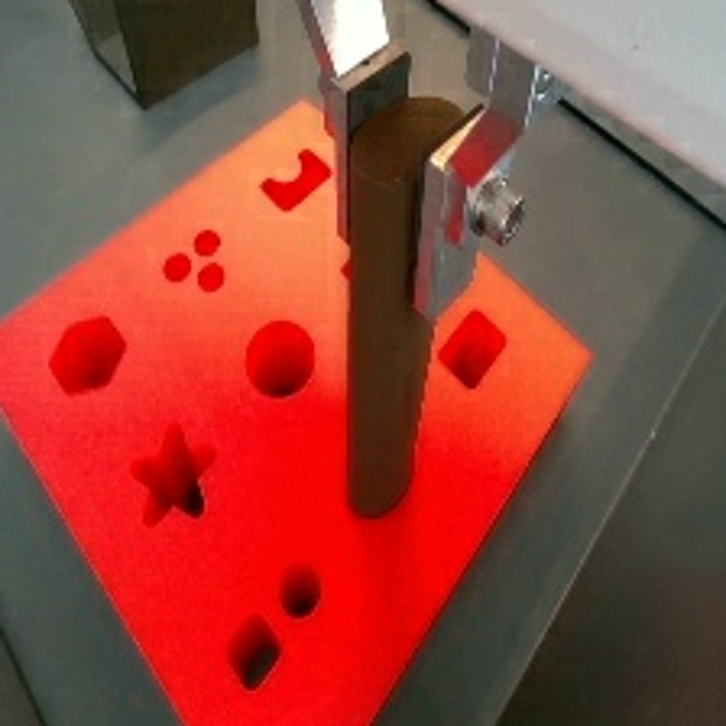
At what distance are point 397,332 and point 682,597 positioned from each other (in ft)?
0.490

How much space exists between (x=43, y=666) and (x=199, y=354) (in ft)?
0.427

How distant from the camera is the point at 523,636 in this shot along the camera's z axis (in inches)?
10.20

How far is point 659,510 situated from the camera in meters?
0.254

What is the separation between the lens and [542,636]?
26.0 cm

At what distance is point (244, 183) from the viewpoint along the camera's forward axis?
0.313 metres

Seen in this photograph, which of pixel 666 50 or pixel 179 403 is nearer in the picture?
pixel 666 50

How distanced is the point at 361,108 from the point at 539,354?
181 mm

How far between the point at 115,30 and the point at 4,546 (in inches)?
13.53

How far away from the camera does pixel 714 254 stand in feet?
1.265

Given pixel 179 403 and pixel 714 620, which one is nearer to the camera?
pixel 714 620

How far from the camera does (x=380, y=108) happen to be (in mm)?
130

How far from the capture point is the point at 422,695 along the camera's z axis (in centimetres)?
24.5

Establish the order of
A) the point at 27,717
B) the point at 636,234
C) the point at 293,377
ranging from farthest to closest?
the point at 636,234 > the point at 293,377 > the point at 27,717

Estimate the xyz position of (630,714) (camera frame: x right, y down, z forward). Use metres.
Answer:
(0.097, 0.095, 0.182)

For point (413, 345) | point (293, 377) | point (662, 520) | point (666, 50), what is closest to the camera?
point (666, 50)

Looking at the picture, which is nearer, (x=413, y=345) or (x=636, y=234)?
(x=413, y=345)

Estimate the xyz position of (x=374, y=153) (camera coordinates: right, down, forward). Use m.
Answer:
(0.003, -0.038, 0.121)

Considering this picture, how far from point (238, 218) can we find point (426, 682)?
0.215 meters

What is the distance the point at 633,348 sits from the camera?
0.342 m

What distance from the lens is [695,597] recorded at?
19.3cm

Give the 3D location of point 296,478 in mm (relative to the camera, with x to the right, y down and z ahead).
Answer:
(-31, 40, 235)

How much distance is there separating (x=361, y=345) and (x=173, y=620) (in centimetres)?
12.3
